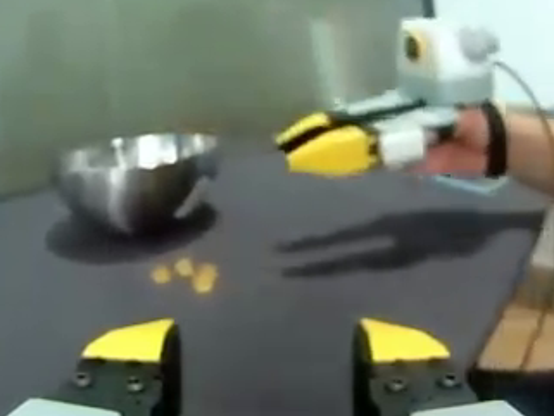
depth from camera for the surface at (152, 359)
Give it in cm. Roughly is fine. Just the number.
9
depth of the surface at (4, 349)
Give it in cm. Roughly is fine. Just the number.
19
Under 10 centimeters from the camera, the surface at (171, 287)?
no
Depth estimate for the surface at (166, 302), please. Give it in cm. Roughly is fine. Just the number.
26
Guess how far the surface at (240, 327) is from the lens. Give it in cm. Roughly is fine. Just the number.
23
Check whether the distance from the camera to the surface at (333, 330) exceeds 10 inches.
no
